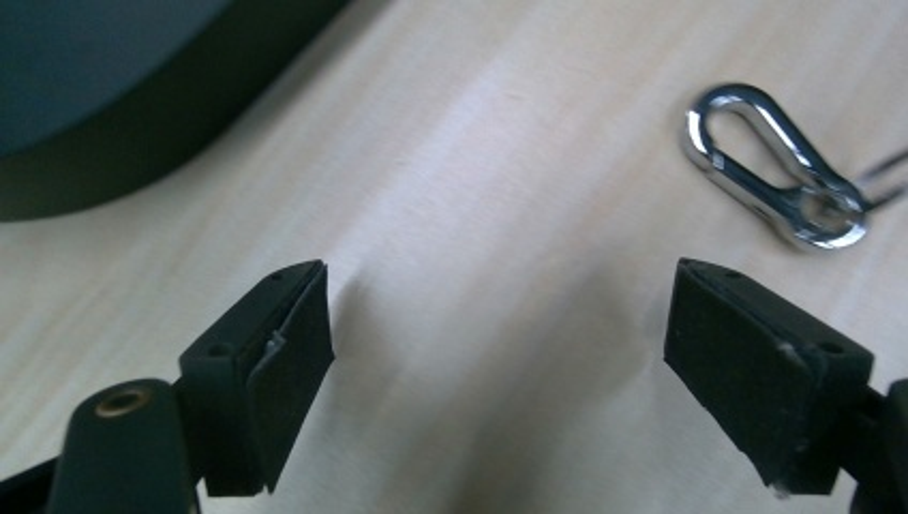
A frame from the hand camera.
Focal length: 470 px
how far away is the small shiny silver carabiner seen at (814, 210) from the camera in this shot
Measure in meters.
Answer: around 0.112 meters
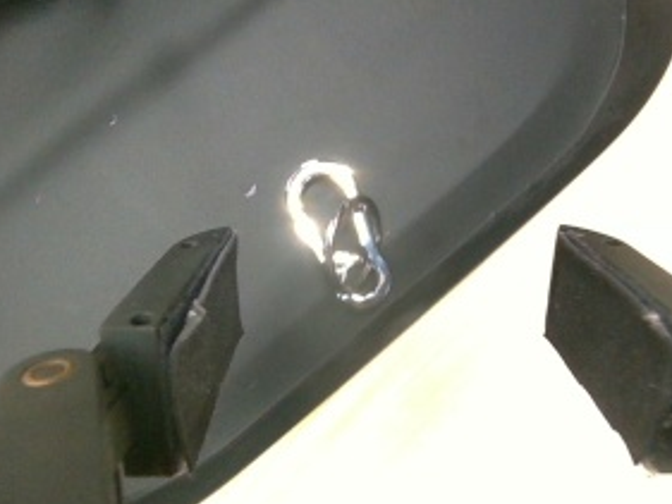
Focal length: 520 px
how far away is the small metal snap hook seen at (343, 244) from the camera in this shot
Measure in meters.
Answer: around 0.167 meters
